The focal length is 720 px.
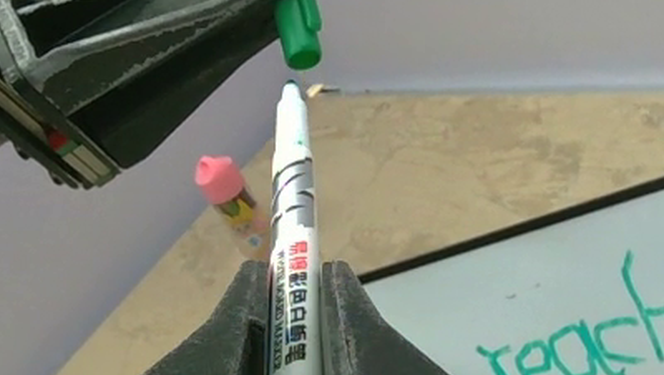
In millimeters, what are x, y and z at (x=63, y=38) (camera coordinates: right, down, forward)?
(-77, -43, 205)

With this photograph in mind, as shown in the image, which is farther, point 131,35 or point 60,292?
point 60,292

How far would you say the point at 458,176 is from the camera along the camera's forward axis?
72.8 cm

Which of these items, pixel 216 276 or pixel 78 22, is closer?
pixel 78 22

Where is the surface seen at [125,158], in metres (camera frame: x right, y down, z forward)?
(-0.067, -0.009, 0.230)

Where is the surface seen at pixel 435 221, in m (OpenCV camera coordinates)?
(0.097, 0.032, 0.689)

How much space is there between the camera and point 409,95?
2.944 ft

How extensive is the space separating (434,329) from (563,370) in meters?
0.064

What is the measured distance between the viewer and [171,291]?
80.2cm

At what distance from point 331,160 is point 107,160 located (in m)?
0.643

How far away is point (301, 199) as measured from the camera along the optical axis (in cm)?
15.7

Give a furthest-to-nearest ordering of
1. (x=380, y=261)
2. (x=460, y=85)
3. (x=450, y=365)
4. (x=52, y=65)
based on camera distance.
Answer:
(x=460, y=85) → (x=380, y=261) → (x=450, y=365) → (x=52, y=65)

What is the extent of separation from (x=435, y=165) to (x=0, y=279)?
0.477m

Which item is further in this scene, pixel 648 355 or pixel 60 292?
pixel 60 292

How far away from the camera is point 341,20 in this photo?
3.006 feet

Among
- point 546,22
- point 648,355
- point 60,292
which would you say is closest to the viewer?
point 648,355

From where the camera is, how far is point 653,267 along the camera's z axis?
328mm

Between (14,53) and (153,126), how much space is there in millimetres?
50

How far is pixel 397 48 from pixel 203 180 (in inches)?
12.93

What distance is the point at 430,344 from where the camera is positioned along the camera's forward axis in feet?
1.193

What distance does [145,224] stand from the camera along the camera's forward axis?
2.882 ft

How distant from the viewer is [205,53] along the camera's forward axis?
0.217 meters

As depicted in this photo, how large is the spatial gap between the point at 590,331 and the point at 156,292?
57.8 cm
